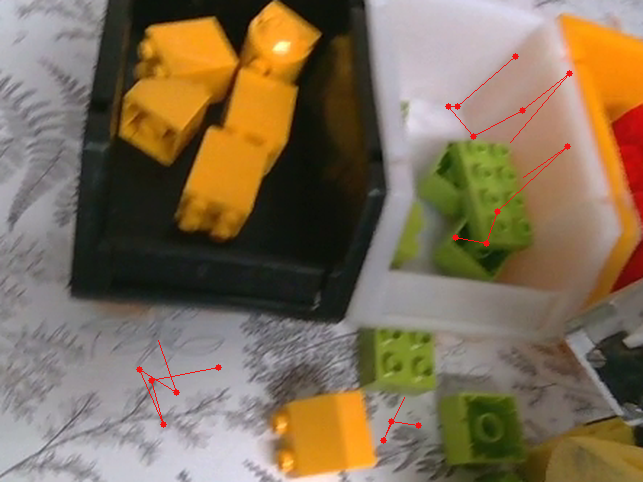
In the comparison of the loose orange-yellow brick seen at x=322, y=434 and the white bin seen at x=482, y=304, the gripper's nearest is the loose orange-yellow brick.
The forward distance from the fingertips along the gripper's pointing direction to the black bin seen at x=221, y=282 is 0.14 m.
